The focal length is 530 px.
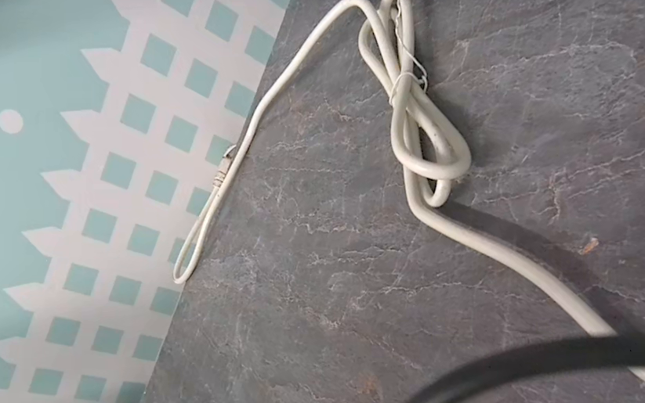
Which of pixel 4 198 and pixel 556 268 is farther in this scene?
pixel 4 198

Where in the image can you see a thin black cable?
(624, 354)

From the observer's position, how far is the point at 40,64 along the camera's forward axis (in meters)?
0.515

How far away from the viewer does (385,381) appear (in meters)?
0.295

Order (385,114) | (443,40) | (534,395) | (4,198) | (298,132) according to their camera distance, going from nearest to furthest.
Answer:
1. (534,395)
2. (443,40)
3. (385,114)
4. (298,132)
5. (4,198)

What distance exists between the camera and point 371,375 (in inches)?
11.96

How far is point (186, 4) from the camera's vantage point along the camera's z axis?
575mm

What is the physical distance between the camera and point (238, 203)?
51.1 centimetres

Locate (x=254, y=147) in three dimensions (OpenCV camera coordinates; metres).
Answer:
(-0.067, -0.046, 0.520)

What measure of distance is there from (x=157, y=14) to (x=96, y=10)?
5.9 centimetres

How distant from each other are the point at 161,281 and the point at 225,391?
228 mm

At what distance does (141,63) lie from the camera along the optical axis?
0.561m

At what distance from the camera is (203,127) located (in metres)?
0.607

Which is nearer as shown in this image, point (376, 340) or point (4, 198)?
point (376, 340)

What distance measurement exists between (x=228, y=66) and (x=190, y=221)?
0.550 feet

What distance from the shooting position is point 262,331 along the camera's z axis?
0.406m

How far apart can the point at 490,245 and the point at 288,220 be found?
208 mm

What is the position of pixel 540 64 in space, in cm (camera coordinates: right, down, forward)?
(11.1, -6.3, 28.7)
